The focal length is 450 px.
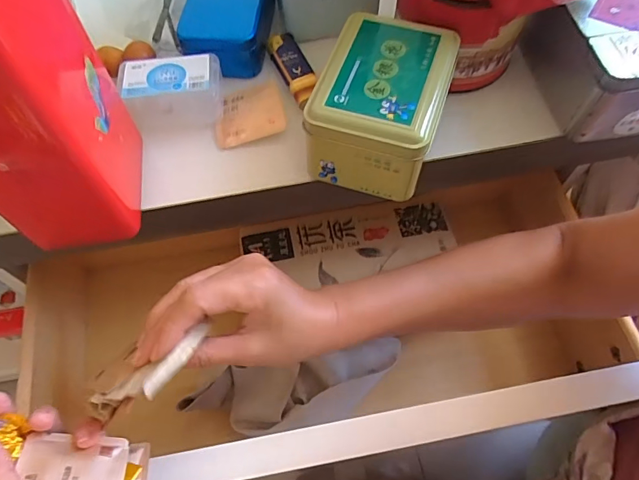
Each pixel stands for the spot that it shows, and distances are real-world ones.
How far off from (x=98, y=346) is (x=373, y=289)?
0.347 meters

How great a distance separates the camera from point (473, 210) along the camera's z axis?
1.764 feet

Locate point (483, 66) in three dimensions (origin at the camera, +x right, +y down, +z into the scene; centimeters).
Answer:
(12.5, -13.2, 35.1)

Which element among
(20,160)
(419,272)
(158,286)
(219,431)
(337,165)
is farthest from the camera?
(158,286)

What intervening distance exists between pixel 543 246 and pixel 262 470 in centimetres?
25.8

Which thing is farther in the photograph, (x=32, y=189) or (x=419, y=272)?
(x=419, y=272)

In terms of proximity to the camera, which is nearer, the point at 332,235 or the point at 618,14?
the point at 618,14

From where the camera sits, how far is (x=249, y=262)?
0.279 meters

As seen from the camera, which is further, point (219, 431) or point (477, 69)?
point (219, 431)

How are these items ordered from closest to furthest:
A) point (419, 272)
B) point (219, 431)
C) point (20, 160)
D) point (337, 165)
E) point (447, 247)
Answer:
point (20, 160)
point (337, 165)
point (419, 272)
point (219, 431)
point (447, 247)

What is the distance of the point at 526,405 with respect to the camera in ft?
1.016

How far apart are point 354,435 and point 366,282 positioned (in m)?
0.108

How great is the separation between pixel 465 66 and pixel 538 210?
0.240 meters

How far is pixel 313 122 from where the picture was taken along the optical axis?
0.281 meters

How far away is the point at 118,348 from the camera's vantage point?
1.697ft

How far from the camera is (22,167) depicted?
232 mm

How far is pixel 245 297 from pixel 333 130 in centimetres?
11.6

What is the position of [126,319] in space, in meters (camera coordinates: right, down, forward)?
(-0.231, 0.095, 0.524)

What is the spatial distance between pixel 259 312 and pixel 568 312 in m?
0.242

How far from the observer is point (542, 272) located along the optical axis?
0.330 meters

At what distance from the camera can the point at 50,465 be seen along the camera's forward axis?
23.4 cm

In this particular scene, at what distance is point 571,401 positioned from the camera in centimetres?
31.0

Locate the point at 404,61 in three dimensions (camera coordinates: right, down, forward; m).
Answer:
(0.055, -0.116, 0.300)
